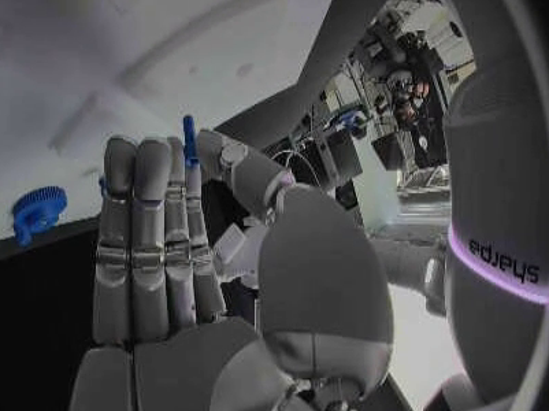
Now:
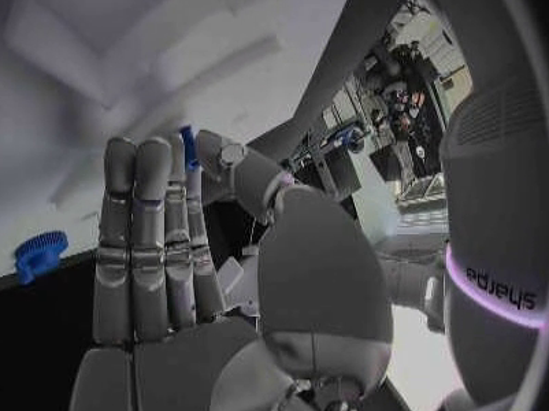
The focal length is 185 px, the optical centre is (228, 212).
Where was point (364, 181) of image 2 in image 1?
[366, 167]
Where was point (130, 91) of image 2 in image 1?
[141, 19]
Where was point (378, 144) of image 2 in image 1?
[381, 132]
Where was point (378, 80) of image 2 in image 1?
[383, 67]
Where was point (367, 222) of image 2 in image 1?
[367, 209]
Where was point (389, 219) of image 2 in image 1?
[389, 208]
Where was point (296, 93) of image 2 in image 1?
[300, 54]
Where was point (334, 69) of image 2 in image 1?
[338, 33]
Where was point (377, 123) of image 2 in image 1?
[380, 110]
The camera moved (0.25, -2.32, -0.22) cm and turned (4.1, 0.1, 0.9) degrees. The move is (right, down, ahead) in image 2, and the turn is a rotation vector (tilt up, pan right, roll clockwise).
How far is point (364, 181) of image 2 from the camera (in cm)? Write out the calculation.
Match in image 1: (366, 167)
Lens distortion: too large to triangulate
Estimated depth ~ 256.7 cm
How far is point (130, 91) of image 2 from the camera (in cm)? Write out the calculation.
Match in image 1: (141, 19)
Lens distortion: too large to triangulate
Estimated depth ~ 7.1 cm
